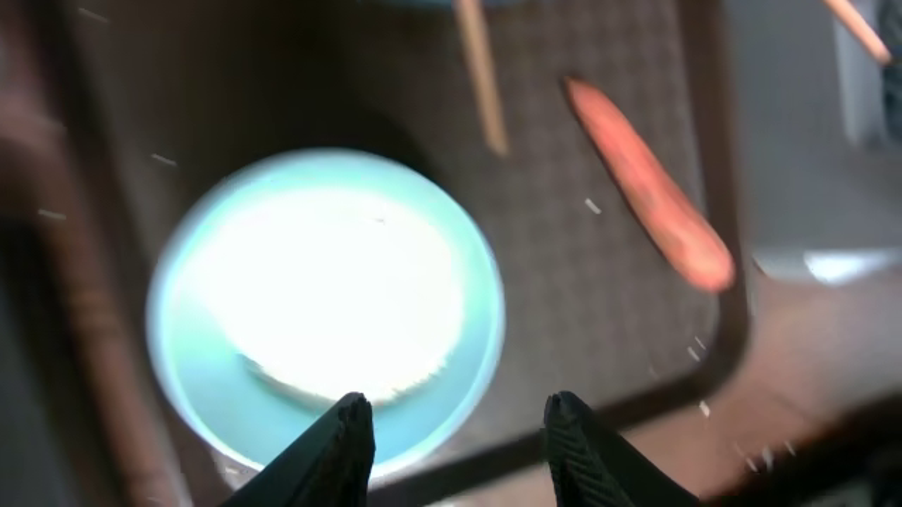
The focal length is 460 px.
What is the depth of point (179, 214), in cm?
18.7
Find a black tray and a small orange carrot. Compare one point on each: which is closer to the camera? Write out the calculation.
Black tray: pixel (236, 82), depth ≈ 18.8 cm
Small orange carrot: pixel (687, 240), depth ≈ 22.3 cm
Depths: 18.8 < 22.3
Answer: black tray
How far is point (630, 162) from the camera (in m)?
0.217
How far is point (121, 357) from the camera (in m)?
0.188
